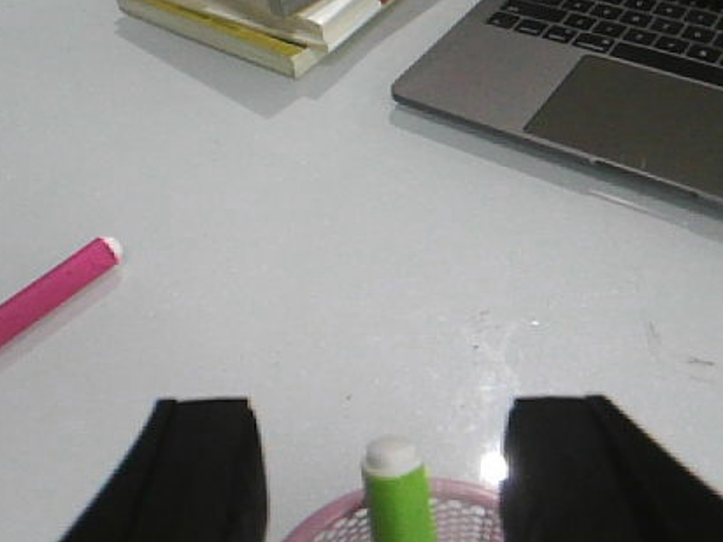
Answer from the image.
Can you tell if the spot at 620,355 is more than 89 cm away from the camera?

Nope.

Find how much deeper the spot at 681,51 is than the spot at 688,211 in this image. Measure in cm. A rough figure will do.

8

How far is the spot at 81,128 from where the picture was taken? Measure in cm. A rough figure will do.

50

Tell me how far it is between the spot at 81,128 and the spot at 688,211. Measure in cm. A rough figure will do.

33

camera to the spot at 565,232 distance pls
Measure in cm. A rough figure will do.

42

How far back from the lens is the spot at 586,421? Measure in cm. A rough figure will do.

11

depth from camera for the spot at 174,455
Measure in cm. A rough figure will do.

10

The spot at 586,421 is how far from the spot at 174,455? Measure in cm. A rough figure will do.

5

